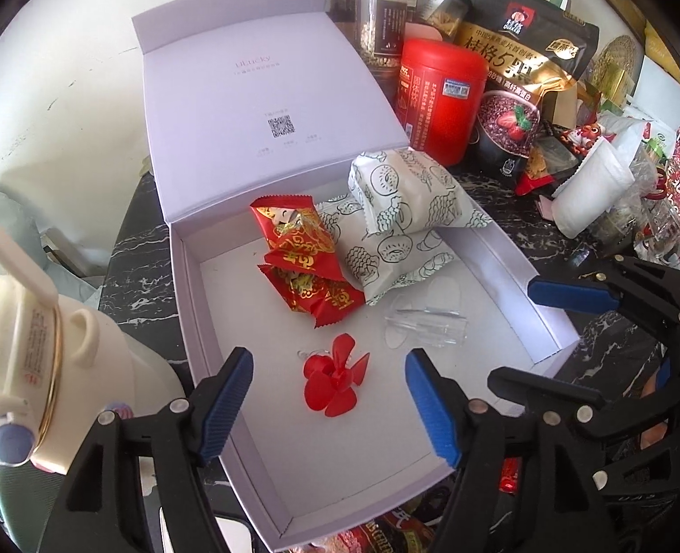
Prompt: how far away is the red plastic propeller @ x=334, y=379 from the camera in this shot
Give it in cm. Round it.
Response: I'd estimate 15 centimeters.

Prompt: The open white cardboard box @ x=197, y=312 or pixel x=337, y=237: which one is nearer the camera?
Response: The open white cardboard box @ x=197, y=312 is nearer.

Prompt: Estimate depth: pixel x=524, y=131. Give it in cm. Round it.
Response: That's 24 centimeters.

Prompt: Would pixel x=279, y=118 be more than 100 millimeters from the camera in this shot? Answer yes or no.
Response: yes

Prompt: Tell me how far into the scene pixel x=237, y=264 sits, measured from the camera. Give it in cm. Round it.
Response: Estimated at 22 centimeters.

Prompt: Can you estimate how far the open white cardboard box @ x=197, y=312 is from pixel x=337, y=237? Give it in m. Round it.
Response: Looks like 0.11 meters.

